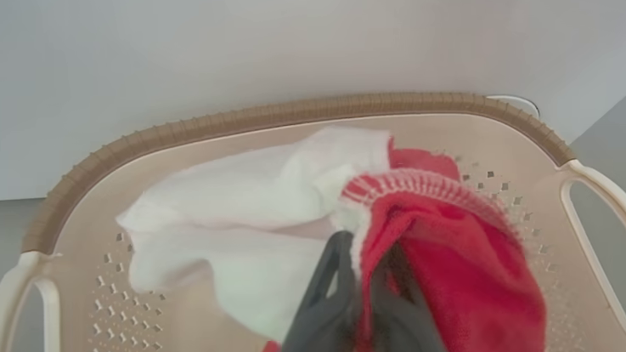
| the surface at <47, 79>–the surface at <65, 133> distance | 4.6 cm |
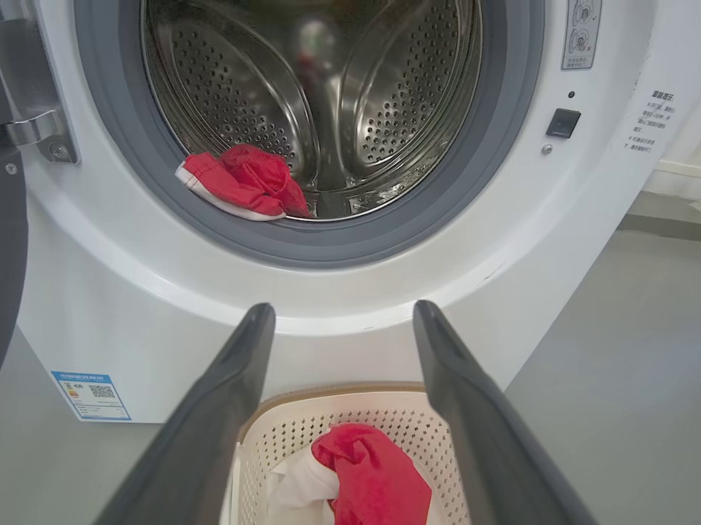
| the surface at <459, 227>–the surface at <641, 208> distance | 117.9 cm |
